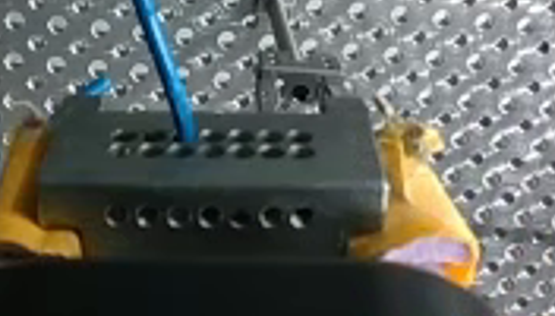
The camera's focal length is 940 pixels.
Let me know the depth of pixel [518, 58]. In this image, the depth of pixel [518, 58] is roughly 462 mm.
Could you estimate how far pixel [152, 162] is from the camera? Seen from the camera, pixel [152, 162] lies at a depth of 119 mm.
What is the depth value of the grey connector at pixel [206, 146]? In camera coordinates, the grey connector at pixel [206, 146] has a depth of 123 mm.
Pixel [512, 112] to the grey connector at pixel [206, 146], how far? The distance from pixel [512, 112] to the grey connector at pixel [206, 146] is 373 mm.
